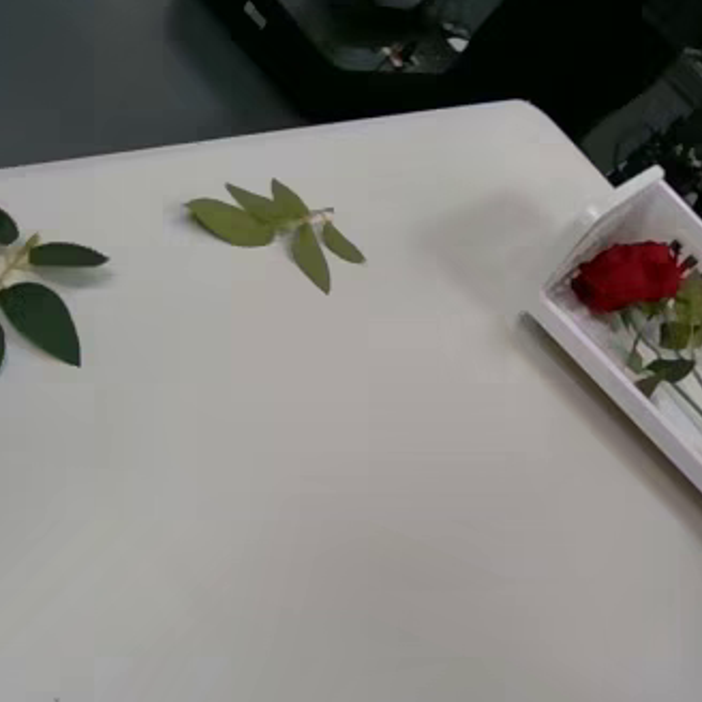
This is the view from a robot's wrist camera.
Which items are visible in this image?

A white table, two leafy sprigs, a white box, a red flower and some dark objects in the background are visible.

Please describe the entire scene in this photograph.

A white table with a rounded corner fills most of the view, with two sprigs of leaves lying on it, one dark green and one lighter green. At the right, a white box holds a red flower with green leaves and stems. The area beyond the table is dark and contains indistinct black equipment.

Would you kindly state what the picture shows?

The picture shows a white tabletop with leafy sprigs on it and a white box containing a red flower at the right side.

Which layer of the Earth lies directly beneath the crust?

The mantle

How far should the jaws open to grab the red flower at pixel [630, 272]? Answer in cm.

6.7

